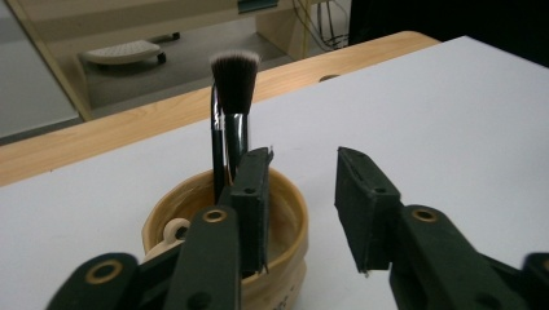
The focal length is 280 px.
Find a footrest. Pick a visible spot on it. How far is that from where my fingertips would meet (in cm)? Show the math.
Where the fingertips would meet: pixel (298, 173), depth ≈ 11.4 cm
Footrest: pixel (126, 52), depth ≈ 155.0 cm
Ahead = object depth - fingertip depth = 155.0 - 11.4 = 143.6 cm
Right of the fingertips ≈ -83.5 cm
Down from the fingertips ≈ -58.0 cm
Straight-line distance = √(ahead² + right² + down²) = √(143.6² + (-83.5)² + (-58.0)²) = 175.9 cm
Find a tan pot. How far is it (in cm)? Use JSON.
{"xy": [285, 213], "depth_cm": 15.5}
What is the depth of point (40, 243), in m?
0.208
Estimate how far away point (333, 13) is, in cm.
166.4
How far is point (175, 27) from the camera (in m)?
1.225
